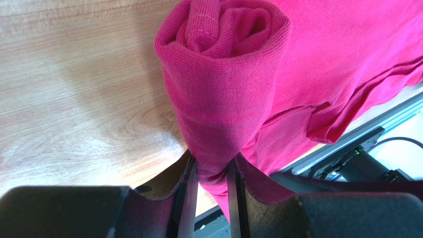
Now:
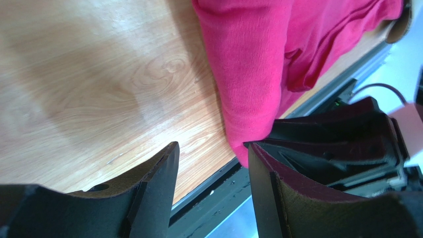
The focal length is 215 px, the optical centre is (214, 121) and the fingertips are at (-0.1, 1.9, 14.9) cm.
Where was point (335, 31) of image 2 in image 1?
[372, 83]
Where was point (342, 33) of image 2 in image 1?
[380, 87]
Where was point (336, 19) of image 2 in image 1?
[376, 71]
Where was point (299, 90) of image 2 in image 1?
[318, 141]
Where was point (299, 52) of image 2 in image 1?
[327, 104]
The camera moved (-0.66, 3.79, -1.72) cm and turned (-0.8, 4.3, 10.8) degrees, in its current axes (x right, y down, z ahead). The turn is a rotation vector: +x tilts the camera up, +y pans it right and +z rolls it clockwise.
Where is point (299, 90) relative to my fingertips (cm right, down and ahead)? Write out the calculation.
Same point in image 1: (318, 141)
Lens distortion: small
Corrected for the turn = (318, 141) rotated by (0.8, -4.3, -10.8) degrees = (300, 120)
Parallax in y = 120 - 90 = 30 px
Pixels from centre = 120 - 121 = -1 px
Depth = (focal length * move down - pixels from centre * move ahead) / parallax = (215 * 3.79 - (-1) * (-1.72)) / 30 = (814.85 - 1.72) / 30 = 813.13 / 30 = 27.1 cm
Right of the camera = (x - centre x) * depth / focal length = (299 - 214) * 27.1 / 215 = 10.7 cm
Down from the camera = (y - centre y) * depth / focal length = (90 - 121) * 27.1 / 215 = -3.9 cm
From the fingertips = (right, down, depth) - fingertips = (10.7, -3.9, 27.1) - (-0.1, 1.9, 14.9) = (10.8, -5.8, 12.2) cm
Would the fingertips close on that exact spot? no
